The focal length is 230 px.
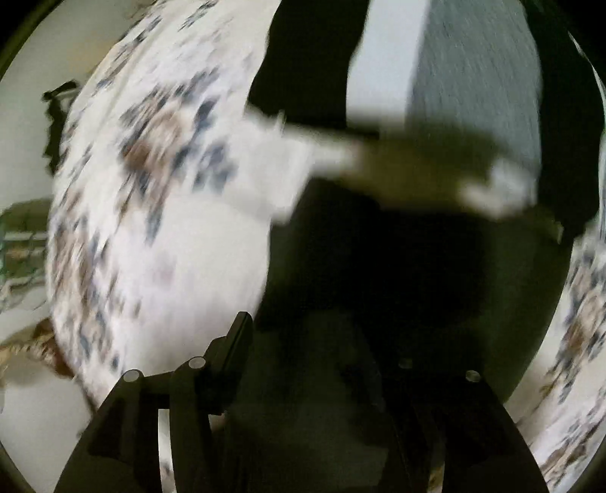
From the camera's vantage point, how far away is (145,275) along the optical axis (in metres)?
0.22

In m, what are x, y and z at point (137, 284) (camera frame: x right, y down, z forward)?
(-0.200, 0.035, 0.222)

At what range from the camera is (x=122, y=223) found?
224 mm

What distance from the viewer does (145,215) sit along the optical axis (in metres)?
0.21

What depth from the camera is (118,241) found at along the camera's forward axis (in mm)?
226

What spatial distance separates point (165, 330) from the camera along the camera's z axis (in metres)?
0.22

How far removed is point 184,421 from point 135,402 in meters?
0.02

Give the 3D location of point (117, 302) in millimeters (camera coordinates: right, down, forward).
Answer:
(-252, 65, 231)

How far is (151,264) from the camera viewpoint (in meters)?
0.22

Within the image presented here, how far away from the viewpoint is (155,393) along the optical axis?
6.2 cm

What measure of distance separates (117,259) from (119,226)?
0.04 m

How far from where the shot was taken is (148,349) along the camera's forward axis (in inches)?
8.79

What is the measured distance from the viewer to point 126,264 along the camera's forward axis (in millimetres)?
224

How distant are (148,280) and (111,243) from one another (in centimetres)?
9.2

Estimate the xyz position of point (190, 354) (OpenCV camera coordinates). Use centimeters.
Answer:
(-12.1, 10.6, 20.8)
